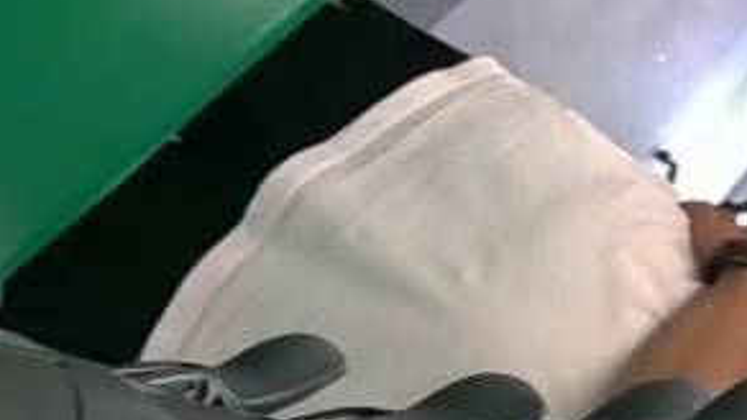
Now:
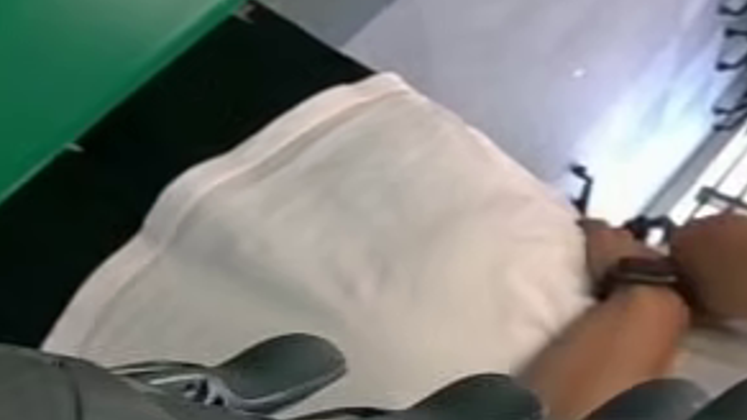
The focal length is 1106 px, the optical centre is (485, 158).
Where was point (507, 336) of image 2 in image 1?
[617, 322]
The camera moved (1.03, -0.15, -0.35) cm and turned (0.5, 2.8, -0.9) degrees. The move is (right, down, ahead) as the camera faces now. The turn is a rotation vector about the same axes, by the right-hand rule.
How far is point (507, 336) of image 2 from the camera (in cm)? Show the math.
Match in image 1: (617, 322)
Lens distortion: small
Corrected for the turn = (617, 322) rotated by (-0.5, -2.8, 0.9) degrees = (560, 333)
Shift in x = 560 − 507 = 53 px
Pixels from centre = 560 − 485 = 75 px
Depth = (focal length × move right − pixels from centre × move ahead) ÷ shift = (1106 × 1.03 − 75 × (-0.35)) ÷ 53 = (1139.18 − (-26.25)) ÷ 53 = 1165.43 ÷ 53 = 22.0 cm
